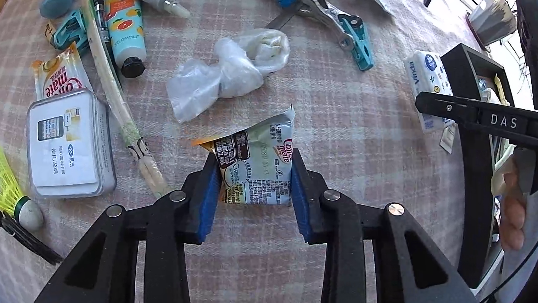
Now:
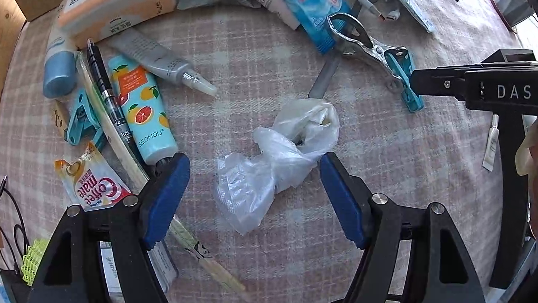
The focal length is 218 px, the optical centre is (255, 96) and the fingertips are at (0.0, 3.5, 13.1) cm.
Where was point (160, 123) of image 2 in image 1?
[137, 31]
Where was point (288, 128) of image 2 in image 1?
[243, 42]
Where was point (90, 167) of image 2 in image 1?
[65, 65]
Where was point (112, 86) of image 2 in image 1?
[104, 5]
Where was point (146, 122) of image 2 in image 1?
[125, 29]
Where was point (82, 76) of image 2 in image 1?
out of view
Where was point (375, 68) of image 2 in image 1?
[328, 27]
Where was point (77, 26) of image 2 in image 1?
out of view
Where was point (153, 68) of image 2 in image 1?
out of view
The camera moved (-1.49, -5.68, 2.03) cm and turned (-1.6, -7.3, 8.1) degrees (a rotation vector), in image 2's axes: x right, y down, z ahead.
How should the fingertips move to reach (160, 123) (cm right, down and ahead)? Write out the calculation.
Same point in image 1: (137, 31)
Lens distortion: too large to triangulate
Estimated depth ≈ 12.7 cm
Right of the camera ≈ -6.0 cm
Down from the camera ≈ 1.7 cm
Offset = (right, down, depth) − fingertips = (-6.0, 1.7, 12.7) − (0.0, 3.5, 13.1) = (-6.0, -1.8, -0.4) cm
Between the fingers? no
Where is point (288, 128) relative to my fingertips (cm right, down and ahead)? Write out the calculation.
Same point in image 1: (243, 42)
Lens distortion: small
Without the rotation = (243, 42) rotated by (1.6, 7.3, -8.1) degrees = (263, 36)
Disparity in y = 36 − 128 = -92 px
Pixels from centre = 36 − 96 = -60 px
Depth = (focal length × move down − pixels from centre × move ahead) ÷ disparity = (218 × (-5.68) − (-60) × 2.03) ÷ (-92) = (-1238.24 − (-121.8)) ÷ (-92) = -1116.44 ÷ (-92) = 12.1 cm
Right of the camera = (x − centre x) × depth ÷ focal length = (288 − 255) × 12.1 ÷ 218 = 1.8 cm
Down from the camera = (y − centre y) × depth ÷ focal length = (128 − 96) × 12.1 ÷ 218 = 1.8 cm
Offset = (right, down, depth) − fingertips = (1.8, 1.8, 12.1) − (0.0, 3.5, 13.1) = (1.8, -1.7, -1.0) cm
Between the fingers? no
